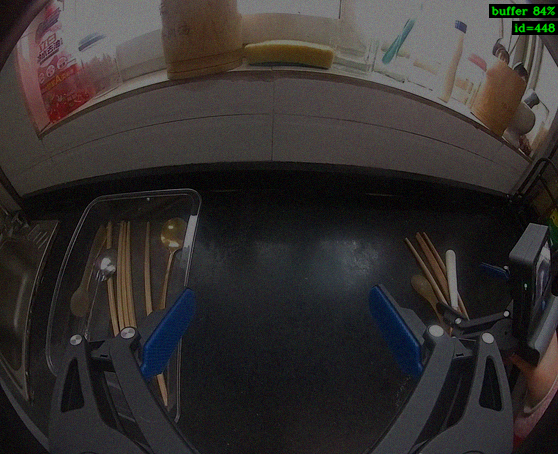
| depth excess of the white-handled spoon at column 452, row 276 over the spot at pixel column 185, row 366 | 51 mm |
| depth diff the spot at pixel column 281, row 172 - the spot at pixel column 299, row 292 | 64 mm |
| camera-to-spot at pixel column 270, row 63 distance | 194 mm |
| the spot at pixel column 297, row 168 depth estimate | 292 mm |
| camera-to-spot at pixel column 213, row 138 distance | 259 mm |
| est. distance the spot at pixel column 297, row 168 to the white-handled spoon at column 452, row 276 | 272 mm |
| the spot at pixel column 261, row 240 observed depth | 265 mm |
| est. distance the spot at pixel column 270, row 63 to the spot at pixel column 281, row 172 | 149 mm |
